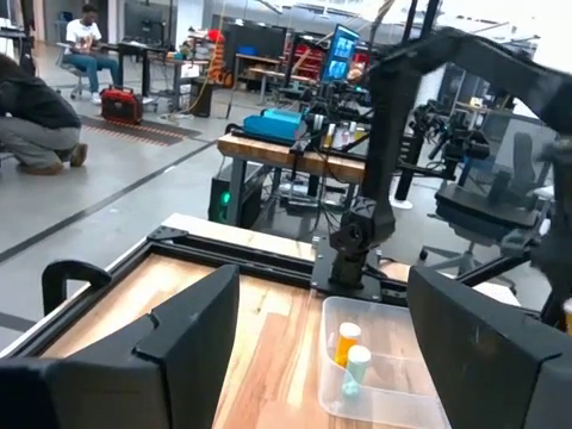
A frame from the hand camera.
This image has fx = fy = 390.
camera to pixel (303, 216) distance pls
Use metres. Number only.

2.91

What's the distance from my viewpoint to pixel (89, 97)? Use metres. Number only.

5.46

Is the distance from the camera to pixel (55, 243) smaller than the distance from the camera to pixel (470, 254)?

Yes

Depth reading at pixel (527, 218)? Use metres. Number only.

2.29

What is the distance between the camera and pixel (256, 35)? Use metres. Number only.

4.89

